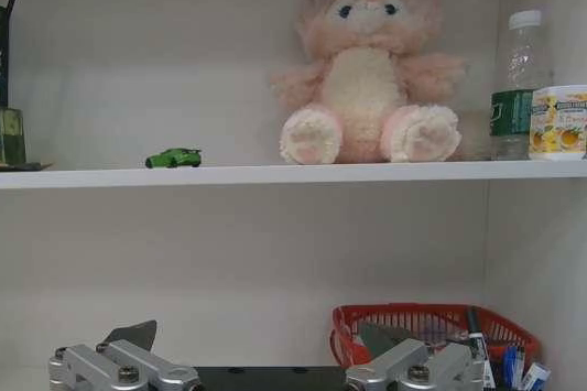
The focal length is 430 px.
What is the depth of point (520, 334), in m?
0.584
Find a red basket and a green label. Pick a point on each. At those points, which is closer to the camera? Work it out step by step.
Red basket: pixel (431, 323), depth ≈ 70.1 cm
Green label: pixel (510, 105), depth ≈ 52.6 cm
Comparison: 52.6 < 70.1
Answer: green label
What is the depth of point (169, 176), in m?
0.468
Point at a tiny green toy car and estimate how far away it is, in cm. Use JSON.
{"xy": [172, 158], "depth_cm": 51.8}
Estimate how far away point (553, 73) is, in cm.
52.2
